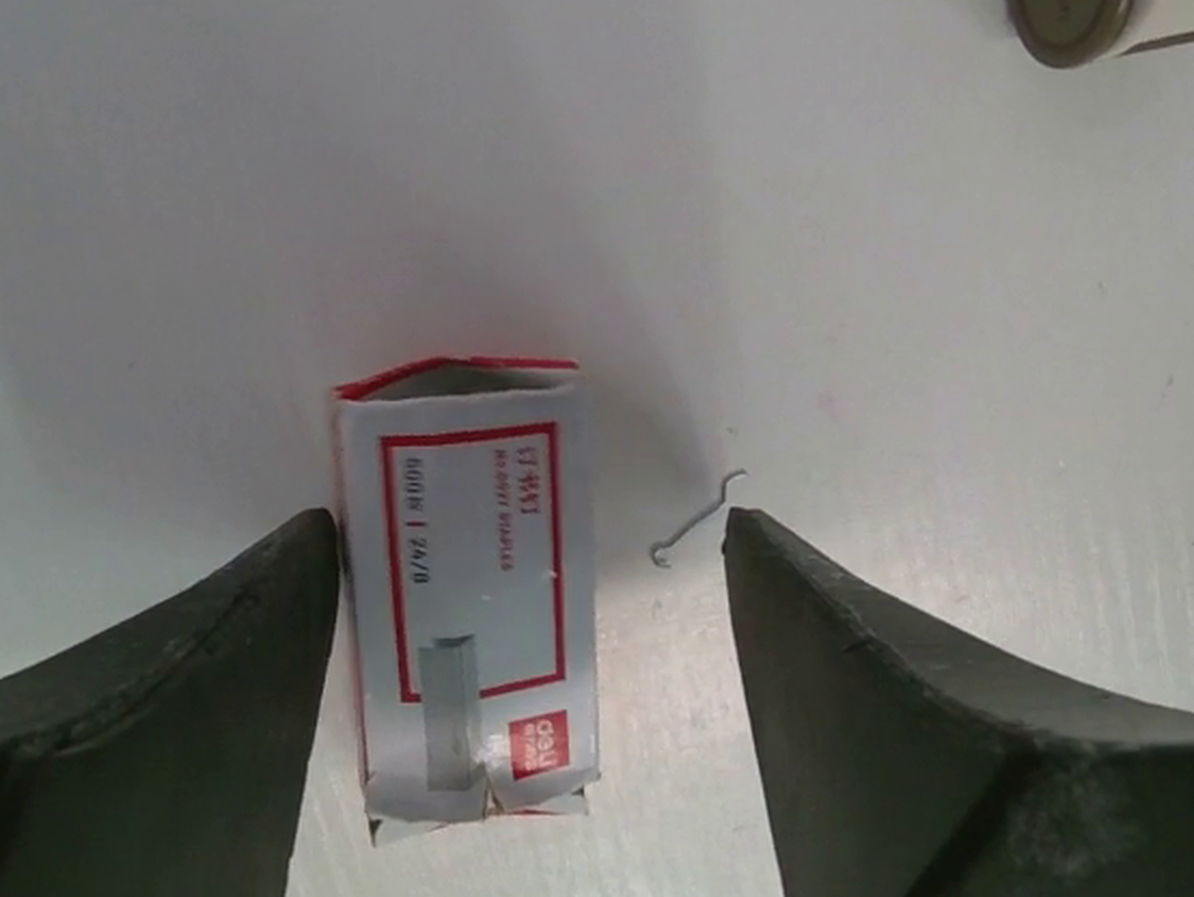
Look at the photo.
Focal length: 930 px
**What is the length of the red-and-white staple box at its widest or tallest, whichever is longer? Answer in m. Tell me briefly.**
0.071 m, roughly.

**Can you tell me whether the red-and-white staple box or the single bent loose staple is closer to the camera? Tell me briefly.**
The red-and-white staple box, it seems.

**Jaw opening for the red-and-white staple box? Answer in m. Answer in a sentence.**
My estimate is 0.036 m.

